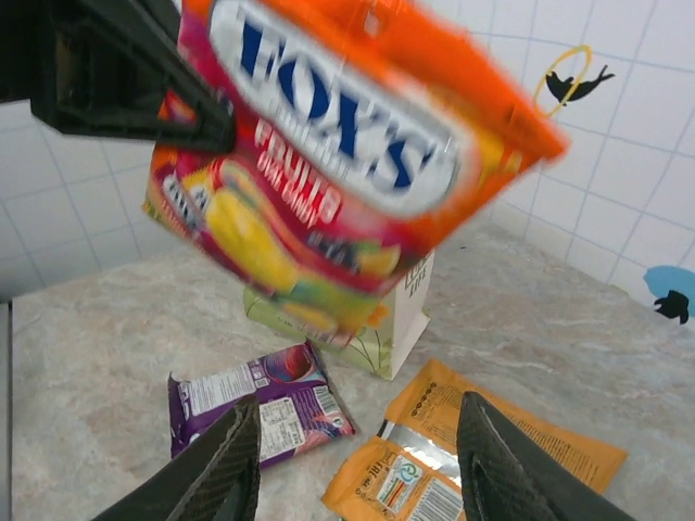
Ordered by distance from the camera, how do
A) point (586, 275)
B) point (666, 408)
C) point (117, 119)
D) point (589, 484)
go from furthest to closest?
1. point (586, 275)
2. point (666, 408)
3. point (589, 484)
4. point (117, 119)

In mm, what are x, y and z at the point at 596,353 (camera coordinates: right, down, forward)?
(284, 107, 489)

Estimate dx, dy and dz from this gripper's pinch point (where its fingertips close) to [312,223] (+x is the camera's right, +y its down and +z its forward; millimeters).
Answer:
(-17, -49, 67)

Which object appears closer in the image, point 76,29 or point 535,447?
point 535,447

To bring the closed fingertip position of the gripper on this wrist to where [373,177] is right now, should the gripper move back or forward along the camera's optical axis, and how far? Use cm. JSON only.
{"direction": "forward", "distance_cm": 4.6}

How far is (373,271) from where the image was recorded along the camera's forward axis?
168 millimetres

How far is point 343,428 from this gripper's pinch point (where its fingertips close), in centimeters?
32.1

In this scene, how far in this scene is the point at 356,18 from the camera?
0.118 metres

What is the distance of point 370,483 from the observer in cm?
33.6

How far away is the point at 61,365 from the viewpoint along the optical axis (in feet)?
1.584

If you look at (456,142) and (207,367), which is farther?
(207,367)

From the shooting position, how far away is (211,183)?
0.181 metres

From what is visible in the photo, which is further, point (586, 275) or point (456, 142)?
point (586, 275)

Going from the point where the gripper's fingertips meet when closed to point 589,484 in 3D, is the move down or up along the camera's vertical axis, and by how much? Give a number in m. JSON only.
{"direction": "down", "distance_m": 0.118}

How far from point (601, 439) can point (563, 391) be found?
0.188ft

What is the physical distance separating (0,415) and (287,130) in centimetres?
48.6

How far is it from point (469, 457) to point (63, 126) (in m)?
0.195

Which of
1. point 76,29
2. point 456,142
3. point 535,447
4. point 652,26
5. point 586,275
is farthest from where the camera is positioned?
point 586,275

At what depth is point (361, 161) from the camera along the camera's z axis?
5.48 inches

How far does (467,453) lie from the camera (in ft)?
0.283

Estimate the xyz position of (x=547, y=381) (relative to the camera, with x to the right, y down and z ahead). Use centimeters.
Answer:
(21.2, 13.0, 45.7)

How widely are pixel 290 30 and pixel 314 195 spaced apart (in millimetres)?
54

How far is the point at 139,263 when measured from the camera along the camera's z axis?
2.135 ft

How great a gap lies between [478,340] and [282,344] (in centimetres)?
23.4

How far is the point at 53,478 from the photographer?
0.376 meters

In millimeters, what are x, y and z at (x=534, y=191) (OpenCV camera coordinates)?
(291, -111, 673)

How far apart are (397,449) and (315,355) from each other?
0.161 metres
